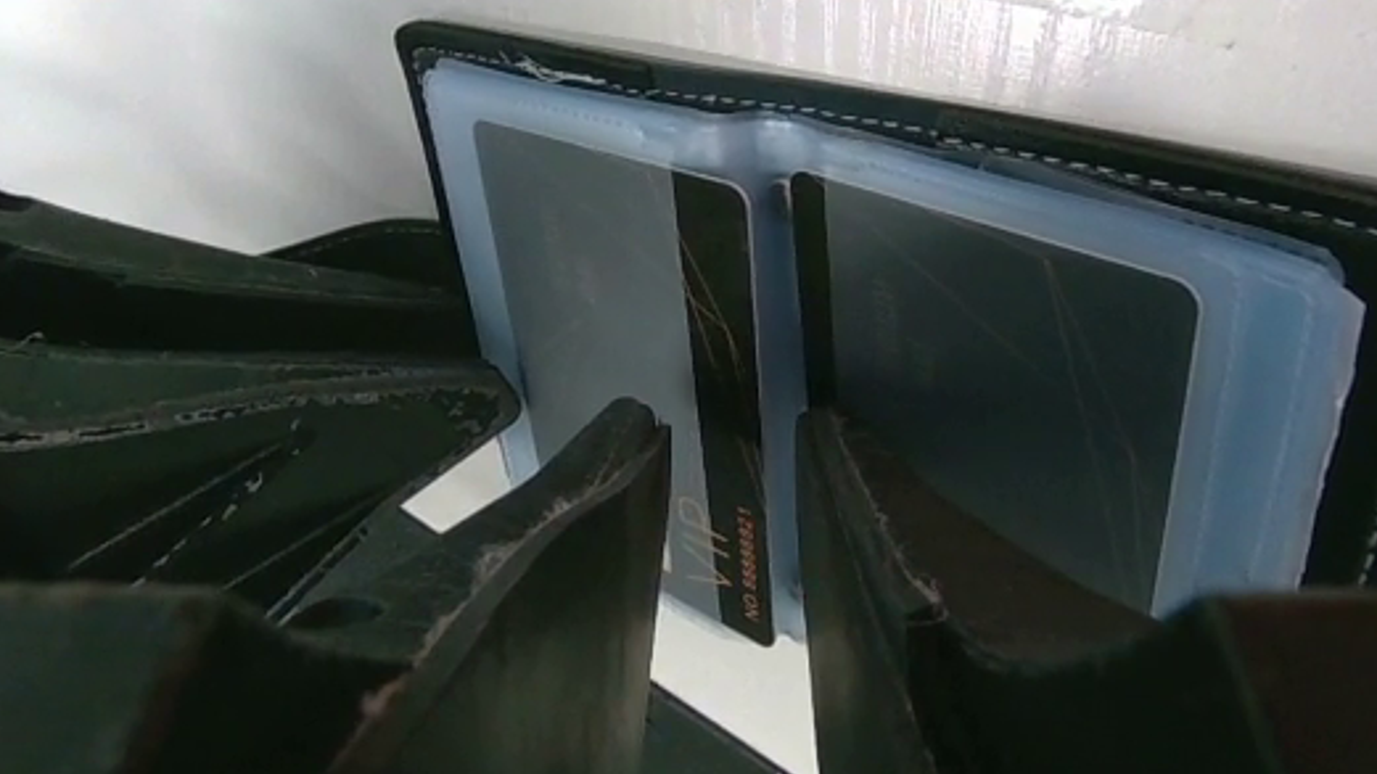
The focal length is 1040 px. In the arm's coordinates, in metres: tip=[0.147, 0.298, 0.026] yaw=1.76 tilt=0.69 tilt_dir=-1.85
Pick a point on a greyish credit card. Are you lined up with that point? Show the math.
Greyish credit card: pixel (625, 257)
Spot straight below the gripper: (750, 404)
Error right in the image ≈ -0.024 m
Error up in the image ≈ 0.016 m
Image right, in the arm's axes = (cos(yaw), sin(yaw)) = (cos(1.76), sin(1.76)) = (-0.188, 0.982)
Image up, in the arm's axes = (-sin(yaw), cos(yaw)) = (-0.982, -0.188)
Move = error right · image right + error up · image up = -0.024 · (-0.188, 0.982) + 0.016 · (-0.982, -0.188) = (-0.011, -0.027) m
Target = tip + move = (0.147, 0.298) + (-0.011, -0.027) = (0.136, 0.271) m
Length of the move = √((-0.011)² + (-0.027)²) = 0.029 m
Lined up (within 0.02 m)? 0.029 ≥ 0.02, so no
